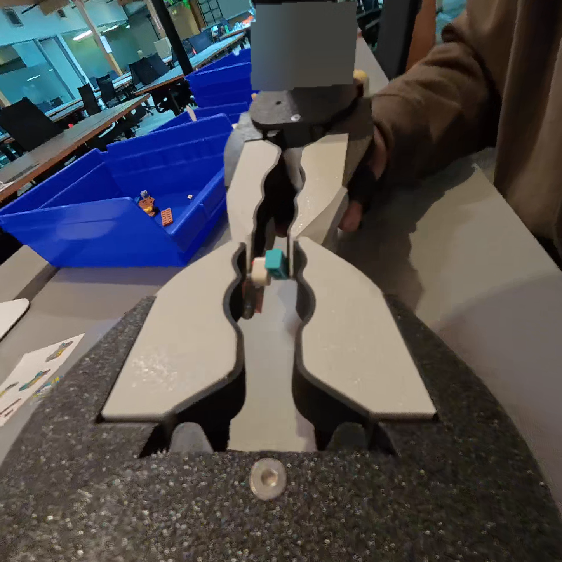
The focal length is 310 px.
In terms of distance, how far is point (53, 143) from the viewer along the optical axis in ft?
7.640

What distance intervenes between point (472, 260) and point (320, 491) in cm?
24.5

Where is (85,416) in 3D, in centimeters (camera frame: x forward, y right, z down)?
(6.3, -3.9, 2.7)

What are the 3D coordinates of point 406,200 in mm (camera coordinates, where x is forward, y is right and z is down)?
(323, 129, -85)

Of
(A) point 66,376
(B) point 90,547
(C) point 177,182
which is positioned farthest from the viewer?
(C) point 177,182

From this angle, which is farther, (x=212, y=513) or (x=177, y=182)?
(x=177, y=182)

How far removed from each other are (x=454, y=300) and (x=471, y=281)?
0.074 ft

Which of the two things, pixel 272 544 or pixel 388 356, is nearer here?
pixel 272 544

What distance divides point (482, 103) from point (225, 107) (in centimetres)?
68.1

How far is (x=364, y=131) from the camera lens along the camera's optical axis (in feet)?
0.584

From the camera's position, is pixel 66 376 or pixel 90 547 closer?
pixel 90 547

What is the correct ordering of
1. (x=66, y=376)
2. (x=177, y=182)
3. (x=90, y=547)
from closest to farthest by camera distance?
(x=90, y=547)
(x=66, y=376)
(x=177, y=182)

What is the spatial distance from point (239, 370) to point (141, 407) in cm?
2.1

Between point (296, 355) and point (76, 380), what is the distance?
0.164 feet

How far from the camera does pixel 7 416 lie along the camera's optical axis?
0.764ft

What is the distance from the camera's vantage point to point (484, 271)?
0.234 m

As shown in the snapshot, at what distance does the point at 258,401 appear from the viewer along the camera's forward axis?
21.6cm

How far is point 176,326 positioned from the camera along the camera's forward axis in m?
0.083

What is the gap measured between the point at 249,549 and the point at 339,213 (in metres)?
0.147

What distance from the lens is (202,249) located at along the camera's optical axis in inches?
14.86

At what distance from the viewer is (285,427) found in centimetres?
19.8

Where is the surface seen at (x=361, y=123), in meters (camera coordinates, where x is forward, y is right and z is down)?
(0.182, 0.047, -0.094)

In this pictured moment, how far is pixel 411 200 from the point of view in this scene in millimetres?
320
